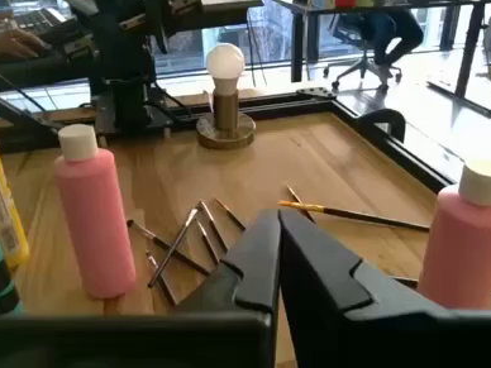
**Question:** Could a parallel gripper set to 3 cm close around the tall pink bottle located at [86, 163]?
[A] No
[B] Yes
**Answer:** A

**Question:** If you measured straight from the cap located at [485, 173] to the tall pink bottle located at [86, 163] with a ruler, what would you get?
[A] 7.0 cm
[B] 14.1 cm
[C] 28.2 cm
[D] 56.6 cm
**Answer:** C

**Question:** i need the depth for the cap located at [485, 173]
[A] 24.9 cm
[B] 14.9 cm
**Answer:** A

